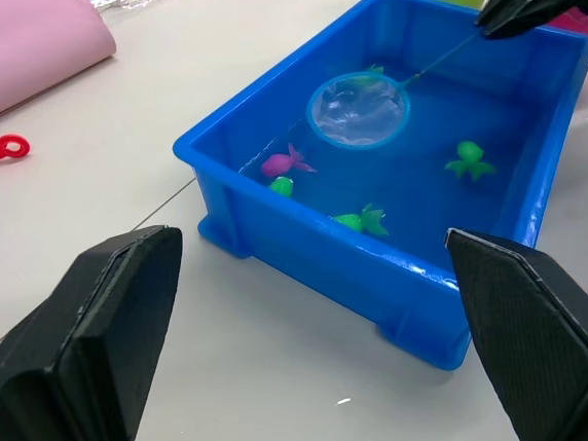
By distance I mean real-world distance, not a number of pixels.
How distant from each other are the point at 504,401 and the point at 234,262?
0.222 metres

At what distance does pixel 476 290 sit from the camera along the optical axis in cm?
8.6

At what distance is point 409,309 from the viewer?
21.2 cm

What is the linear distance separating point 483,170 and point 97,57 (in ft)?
1.476

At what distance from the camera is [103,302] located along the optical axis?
62 mm

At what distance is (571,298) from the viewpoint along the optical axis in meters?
0.063

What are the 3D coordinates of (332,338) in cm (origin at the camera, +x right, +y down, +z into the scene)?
(2.3, 7.2, 24.6)

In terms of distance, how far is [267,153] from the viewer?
0.311 meters

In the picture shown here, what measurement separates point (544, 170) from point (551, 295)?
0.625ft

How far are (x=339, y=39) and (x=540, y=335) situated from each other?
311mm

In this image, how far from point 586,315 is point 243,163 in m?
0.259

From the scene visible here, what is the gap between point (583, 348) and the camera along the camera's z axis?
57 mm

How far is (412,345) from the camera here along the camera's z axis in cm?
23.0

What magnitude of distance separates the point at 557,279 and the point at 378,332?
19.0cm

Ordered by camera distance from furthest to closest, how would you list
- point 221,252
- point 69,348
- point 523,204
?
point 221,252 → point 523,204 → point 69,348

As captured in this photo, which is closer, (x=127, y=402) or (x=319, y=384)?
(x=127, y=402)

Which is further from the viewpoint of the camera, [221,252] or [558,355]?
[221,252]

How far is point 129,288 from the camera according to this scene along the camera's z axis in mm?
67

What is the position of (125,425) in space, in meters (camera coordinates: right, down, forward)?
(-0.028, 0.034, 0.067)

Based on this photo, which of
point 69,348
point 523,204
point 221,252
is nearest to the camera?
point 69,348

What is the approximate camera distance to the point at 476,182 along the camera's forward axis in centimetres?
29.9

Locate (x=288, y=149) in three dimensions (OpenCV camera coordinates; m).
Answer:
(-0.005, -0.055, 0.316)

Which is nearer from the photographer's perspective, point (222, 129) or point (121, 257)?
point (121, 257)
